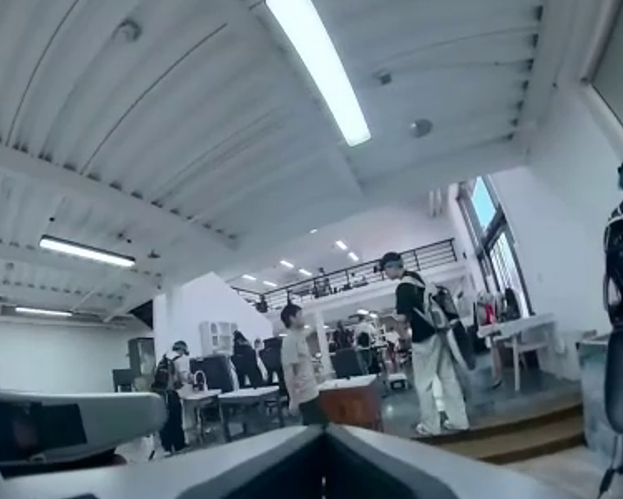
Question: Distance of the spot at (504, 152) from the lens? Tell me briefly.
Answer: Relative to the camera, the spot at (504, 152) sits at a depth of 2.26 meters.

Question: Distance of the spot at (191, 438) from the lens? Tell me briefly.
Answer: Relative to the camera, the spot at (191, 438) sits at a depth of 2.77 meters.

Question: Distance of the spot at (120, 383) from the lens? Tell me briefly.
Answer: Relative to the camera, the spot at (120, 383) sits at a depth of 3.84 meters.

Question: Distance of the spot at (454, 375) from the lens? Tell me briefly.
Answer: Relative to the camera, the spot at (454, 375) sits at a depth of 1.71 meters.

Question: Distance of the spot at (504, 406) from the lens? Tell me briefly.
Answer: Relative to the camera, the spot at (504, 406) sits at a depth of 1.60 meters.

Question: Distance of the spot at (348, 363) from the lens? Tell me briefly.
Answer: Relative to the camera, the spot at (348, 363) sits at a depth of 3.14 meters.

Question: What is the true 3D distance from the spot at (510, 380) to the spot at (348, 363)? Tell me briefly.
Answer: Measured point to point, the spot at (510, 380) and the spot at (348, 363) are 2.12 meters apart.

Question: Does the spot at (510, 380) sit beyond the 1 meter mark from the camera? (Y/N)
Answer: Y

